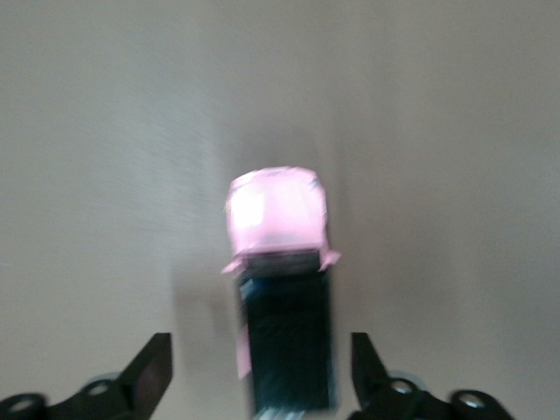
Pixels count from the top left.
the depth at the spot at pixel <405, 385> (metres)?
0.111 m
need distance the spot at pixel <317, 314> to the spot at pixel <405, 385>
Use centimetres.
5.0 cm
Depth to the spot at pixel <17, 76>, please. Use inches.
7.2 in
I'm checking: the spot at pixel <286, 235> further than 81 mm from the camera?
yes
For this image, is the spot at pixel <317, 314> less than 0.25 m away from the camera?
yes
